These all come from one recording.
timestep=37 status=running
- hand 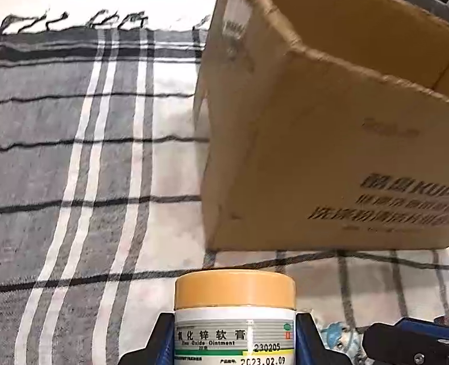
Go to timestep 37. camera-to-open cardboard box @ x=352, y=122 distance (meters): 0.136
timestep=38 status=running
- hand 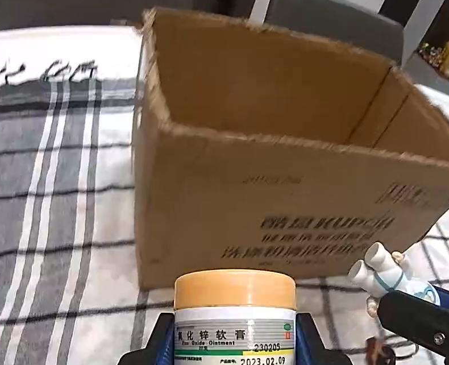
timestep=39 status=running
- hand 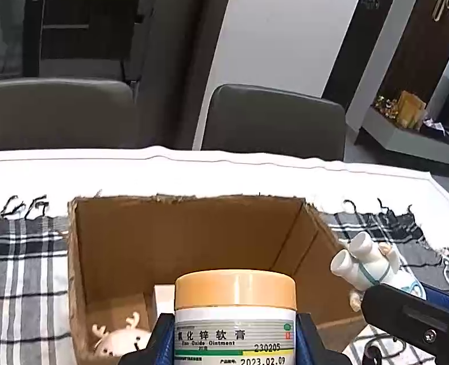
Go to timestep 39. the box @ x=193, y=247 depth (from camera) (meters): 0.349
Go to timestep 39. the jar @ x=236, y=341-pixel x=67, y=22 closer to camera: jar @ x=236, y=341
